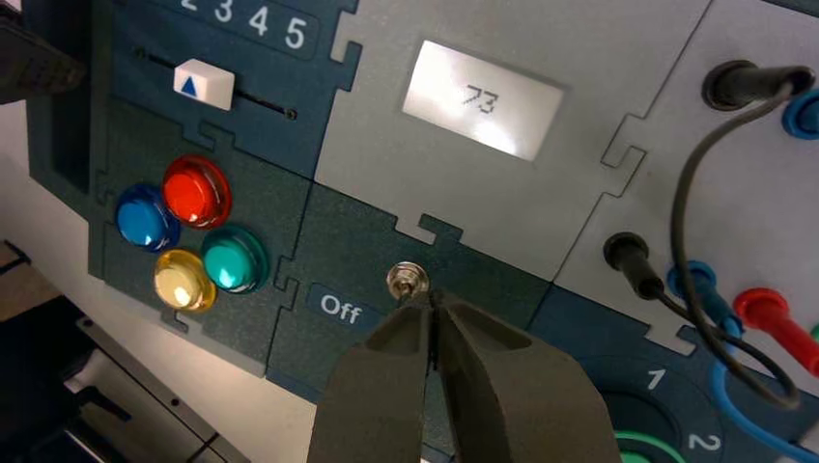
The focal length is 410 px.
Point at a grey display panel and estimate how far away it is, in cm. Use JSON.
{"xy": [483, 98], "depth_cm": 13.7}
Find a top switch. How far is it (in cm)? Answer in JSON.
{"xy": [408, 279], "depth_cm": 16.3}
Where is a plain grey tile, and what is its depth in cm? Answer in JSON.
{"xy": [377, 144], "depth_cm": 15.2}
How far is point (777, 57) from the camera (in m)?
0.113
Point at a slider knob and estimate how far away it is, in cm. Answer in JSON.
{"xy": [204, 85], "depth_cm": 14.6}
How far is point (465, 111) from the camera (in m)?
0.140
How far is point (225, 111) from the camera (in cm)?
16.4
